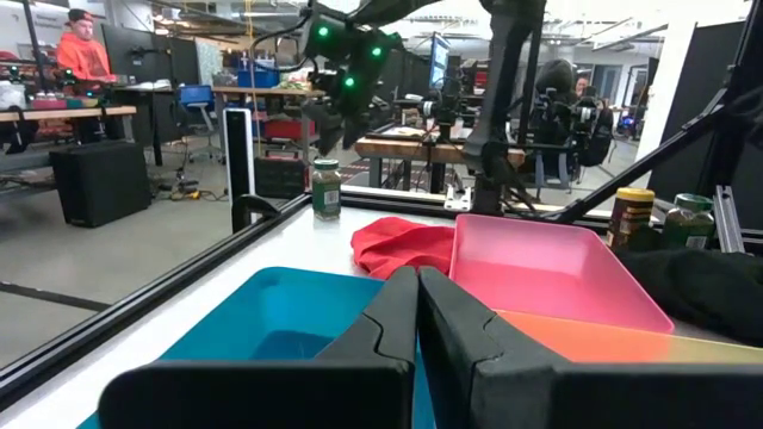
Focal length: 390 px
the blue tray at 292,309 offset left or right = left 10.8 cm
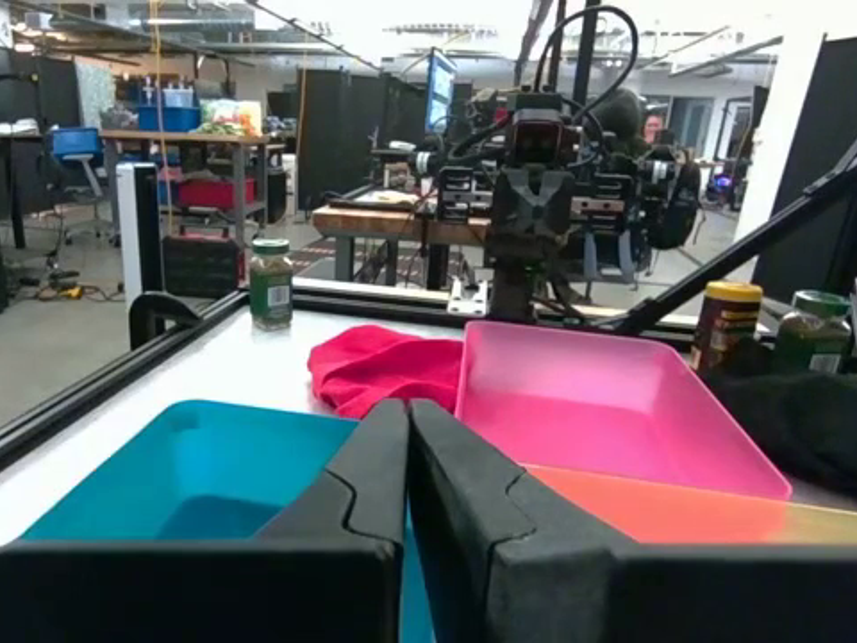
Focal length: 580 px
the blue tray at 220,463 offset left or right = left 10.8 cm
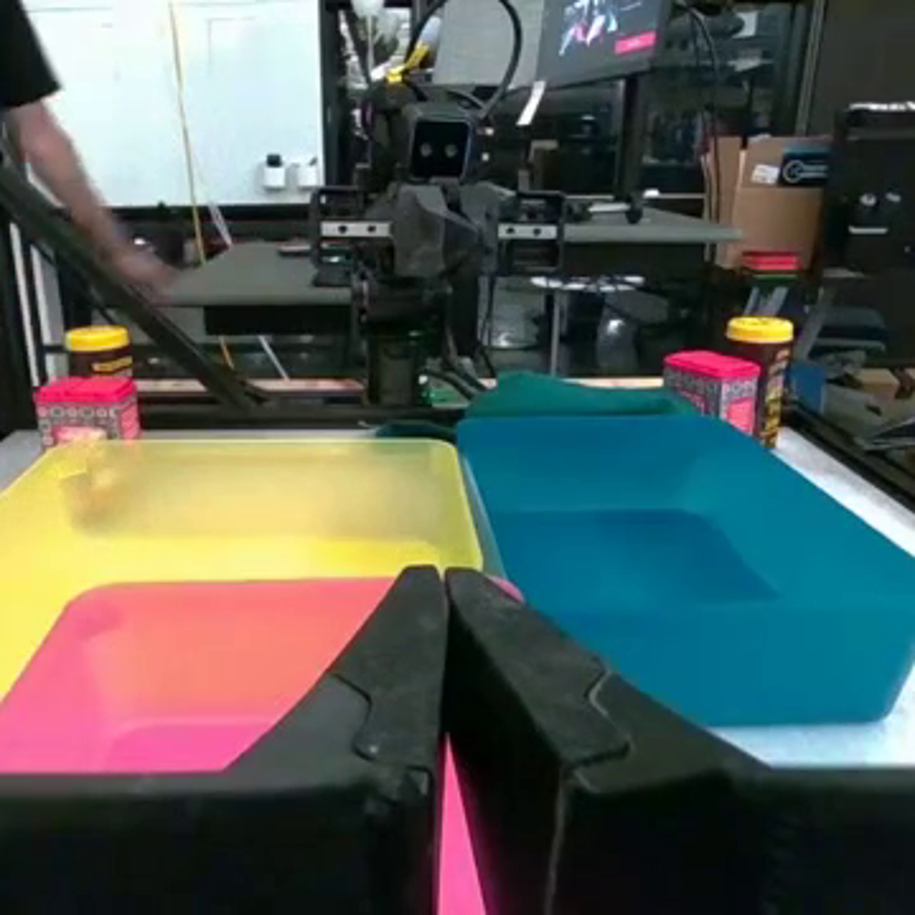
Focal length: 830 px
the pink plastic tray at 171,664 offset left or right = left 9.7 cm
